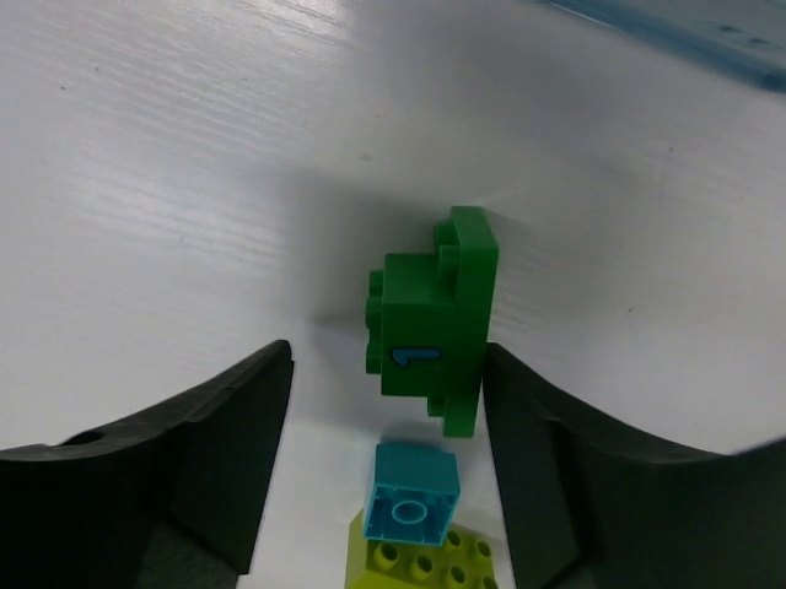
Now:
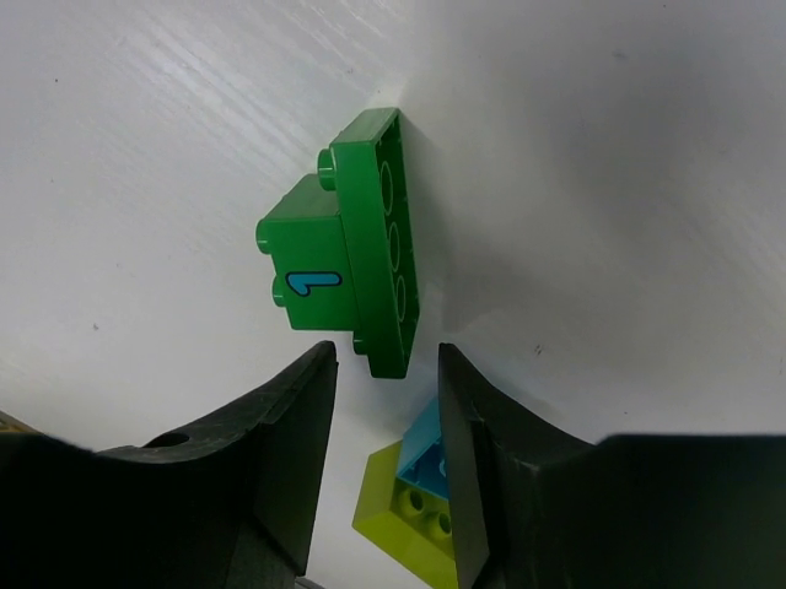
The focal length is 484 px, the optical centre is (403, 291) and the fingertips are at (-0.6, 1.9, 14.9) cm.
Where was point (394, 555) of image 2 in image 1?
out of view
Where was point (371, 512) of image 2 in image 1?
[353, 577]
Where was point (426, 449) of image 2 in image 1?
[373, 503]
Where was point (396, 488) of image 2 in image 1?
[369, 548]
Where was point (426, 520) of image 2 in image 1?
[408, 566]
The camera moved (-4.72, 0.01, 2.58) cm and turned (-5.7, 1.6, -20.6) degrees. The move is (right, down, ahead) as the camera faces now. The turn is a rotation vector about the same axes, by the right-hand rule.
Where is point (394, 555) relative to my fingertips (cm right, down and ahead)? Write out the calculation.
Same point in image 1: out of view, so can't triangulate
Estimated depth ≈ 17.5 cm
Right of the camera ≈ -0.3 cm
Down from the camera ≈ 9.7 cm
Offset = (right, down, depth) - fingertips = (-0.3, 9.7, 17.5) - (-0.6, 1.9, 14.9) = (0.3, 7.8, 2.6) cm
Is that point where the fingertips would close? no
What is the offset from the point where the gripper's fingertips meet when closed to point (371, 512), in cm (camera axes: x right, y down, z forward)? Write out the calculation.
Same point in image 1: (353, 577)
Lens distortion: small
With the camera's turn undone = (353, 577) rotated by (5.7, -1.6, 20.6) degrees = (257, 482)
Parallax in x = 257 - 371 = -114 px
Pixels from centre = 257 - 403 = -146 px
Depth = (focal length · move right - pixels from centre · move ahead) / parallax = (484 · (-4.72) - (-146) · 2.58) / (-114) = (-2284.48 - (-376.68)) / (-114) = -1907.8 / (-114) = 16.7 cm
Right of the camera = (x - centre x) · depth / focal length = (371 - 403) · 16.7 / 484 = -1.1 cm
Down from the camera = (y - centre y) · depth / focal length = (512 - 291) · 16.7 / 484 = 7.6 cm
Offset = (right, down, depth) - fingertips = (-1.1, 7.6, 16.7) - (-0.6, 1.9, 14.9) = (-0.5, 5.7, 1.8) cm
Is that point where the fingertips would close? no
